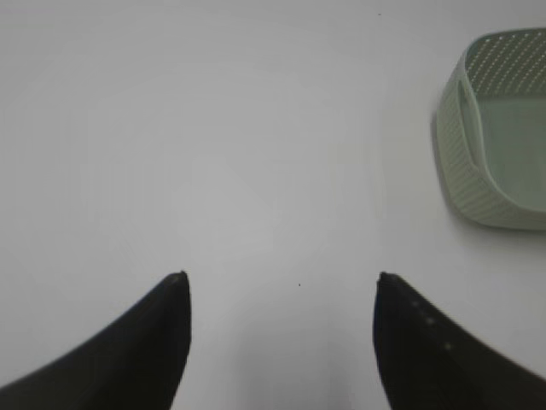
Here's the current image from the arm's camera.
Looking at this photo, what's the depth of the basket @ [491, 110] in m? Close to 0.408 meters.
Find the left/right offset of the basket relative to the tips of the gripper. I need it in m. Around 0.205 meters to the right.
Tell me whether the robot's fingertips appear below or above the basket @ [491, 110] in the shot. The robot's fingertips appear below the basket @ [491, 110] in the shot.
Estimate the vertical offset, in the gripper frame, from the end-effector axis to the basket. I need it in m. Roughly 0.005 meters up.
